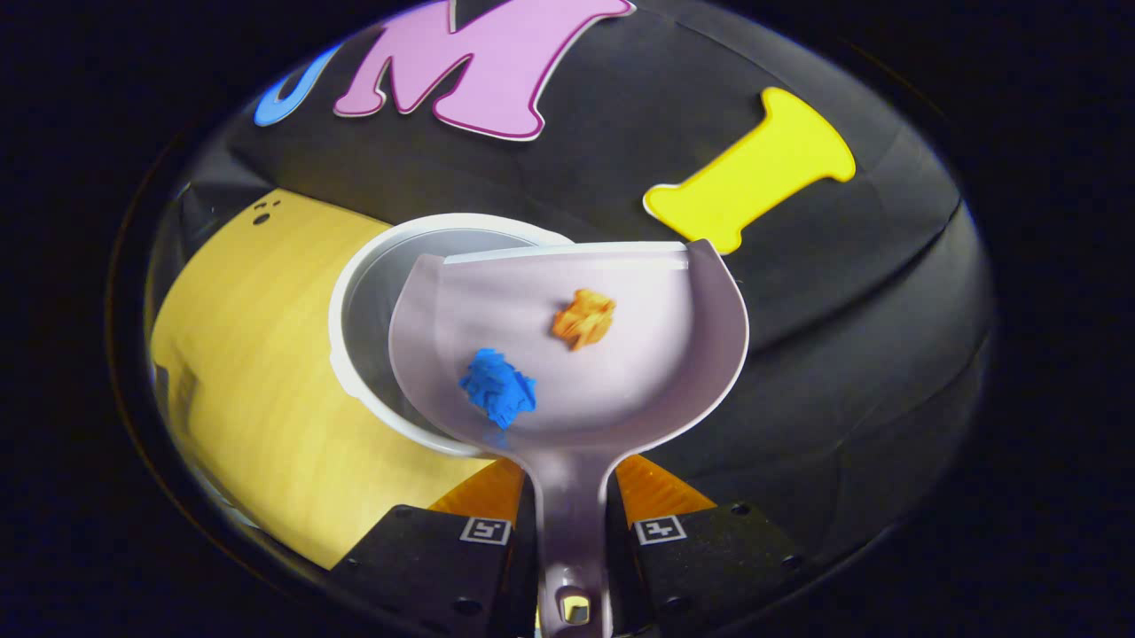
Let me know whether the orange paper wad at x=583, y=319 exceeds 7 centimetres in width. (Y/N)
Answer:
N
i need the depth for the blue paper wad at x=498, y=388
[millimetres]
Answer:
about 157 millimetres
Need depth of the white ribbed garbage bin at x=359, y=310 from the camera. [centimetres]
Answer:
about 17.9 centimetres
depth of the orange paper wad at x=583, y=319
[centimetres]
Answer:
about 17.4 centimetres
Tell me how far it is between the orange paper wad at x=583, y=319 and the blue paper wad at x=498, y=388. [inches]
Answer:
about 2.7 inches
